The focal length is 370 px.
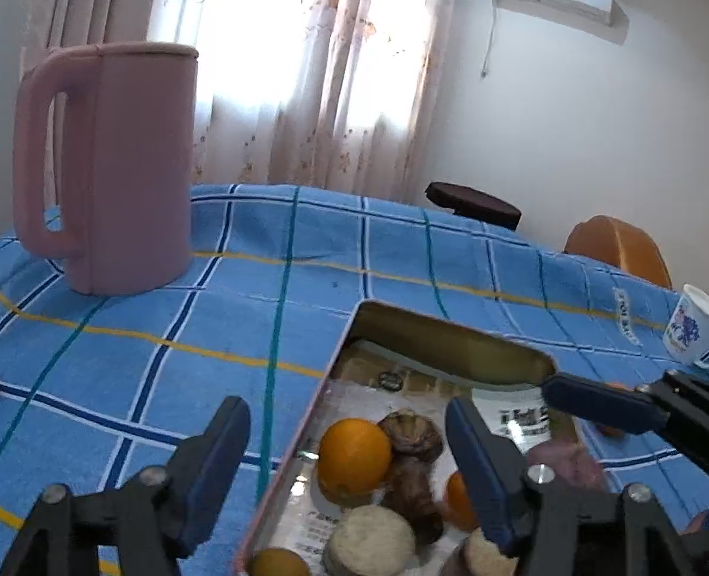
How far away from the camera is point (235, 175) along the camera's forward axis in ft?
3.755

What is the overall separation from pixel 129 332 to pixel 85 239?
0.307 ft

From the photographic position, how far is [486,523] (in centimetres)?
7.1

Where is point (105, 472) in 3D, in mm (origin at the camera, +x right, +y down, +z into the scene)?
(-123, 89, 132)

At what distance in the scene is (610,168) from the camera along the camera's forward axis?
194.4cm

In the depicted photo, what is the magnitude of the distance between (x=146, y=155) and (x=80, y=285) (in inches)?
4.94

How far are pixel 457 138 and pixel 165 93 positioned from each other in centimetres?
250.7

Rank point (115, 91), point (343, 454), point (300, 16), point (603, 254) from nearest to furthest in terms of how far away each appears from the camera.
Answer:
point (343, 454), point (115, 91), point (300, 16), point (603, 254)

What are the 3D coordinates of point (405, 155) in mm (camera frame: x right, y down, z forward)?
(325, -839, 2189)

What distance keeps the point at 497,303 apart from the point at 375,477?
0.952 ft

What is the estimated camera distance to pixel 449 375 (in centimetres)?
26.1

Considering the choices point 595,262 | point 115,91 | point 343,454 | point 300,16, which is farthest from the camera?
point 300,16

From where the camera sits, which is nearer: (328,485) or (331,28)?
(328,485)

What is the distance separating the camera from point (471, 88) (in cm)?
222.3

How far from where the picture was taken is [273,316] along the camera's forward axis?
28.5cm

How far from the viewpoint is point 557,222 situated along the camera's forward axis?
224.7 centimetres

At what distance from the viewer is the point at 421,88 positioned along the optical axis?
206.3 cm

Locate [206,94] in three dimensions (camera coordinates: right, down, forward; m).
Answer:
(-0.431, -0.581, 0.912)

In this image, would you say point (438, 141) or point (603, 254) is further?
point (438, 141)

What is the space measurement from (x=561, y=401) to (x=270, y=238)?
12.77 inches

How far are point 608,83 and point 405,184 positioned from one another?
167.3cm

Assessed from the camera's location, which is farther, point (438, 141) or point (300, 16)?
point (438, 141)

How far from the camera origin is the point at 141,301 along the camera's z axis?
0.874 ft
